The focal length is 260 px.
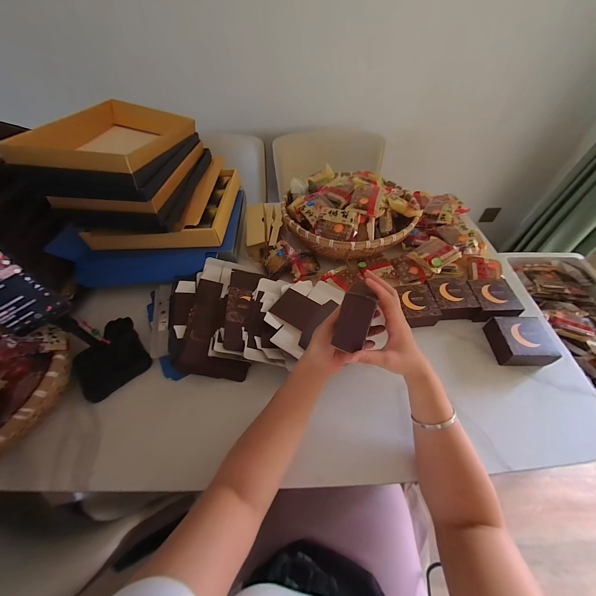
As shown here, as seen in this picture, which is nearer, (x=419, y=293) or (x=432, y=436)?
(x=432, y=436)

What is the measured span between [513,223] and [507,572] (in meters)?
1.641

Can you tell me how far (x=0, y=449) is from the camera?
0.412 meters

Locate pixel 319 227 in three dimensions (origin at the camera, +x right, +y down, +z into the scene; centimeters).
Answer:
(5.2, -16.8, 61.2)

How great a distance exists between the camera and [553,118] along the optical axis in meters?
1.179

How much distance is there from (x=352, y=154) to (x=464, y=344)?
117.9cm

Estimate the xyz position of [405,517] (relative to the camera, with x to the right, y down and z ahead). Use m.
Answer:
(0.234, 0.476, 0.558)

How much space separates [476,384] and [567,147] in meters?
1.439

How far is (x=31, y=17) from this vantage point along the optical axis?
1042 millimetres

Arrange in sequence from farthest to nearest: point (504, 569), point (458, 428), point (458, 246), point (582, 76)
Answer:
point (582, 76), point (458, 246), point (458, 428), point (504, 569)

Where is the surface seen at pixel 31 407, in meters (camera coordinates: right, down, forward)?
(-0.445, 0.183, 0.429)

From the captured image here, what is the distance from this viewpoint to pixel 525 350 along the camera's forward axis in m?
0.468

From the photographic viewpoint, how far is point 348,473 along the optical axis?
425 mm

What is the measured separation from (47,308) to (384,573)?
2.428ft

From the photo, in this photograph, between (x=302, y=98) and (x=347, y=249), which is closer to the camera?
(x=347, y=249)

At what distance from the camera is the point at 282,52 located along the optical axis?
1.177 m

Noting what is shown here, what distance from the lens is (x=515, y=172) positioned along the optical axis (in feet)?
4.358

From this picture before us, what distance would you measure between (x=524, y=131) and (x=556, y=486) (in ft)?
5.005

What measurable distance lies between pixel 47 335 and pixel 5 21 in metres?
1.473

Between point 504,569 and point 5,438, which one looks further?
point 5,438

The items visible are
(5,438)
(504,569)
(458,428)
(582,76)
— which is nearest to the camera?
(504,569)

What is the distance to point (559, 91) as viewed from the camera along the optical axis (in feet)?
3.715

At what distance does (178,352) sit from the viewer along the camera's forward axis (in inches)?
19.71
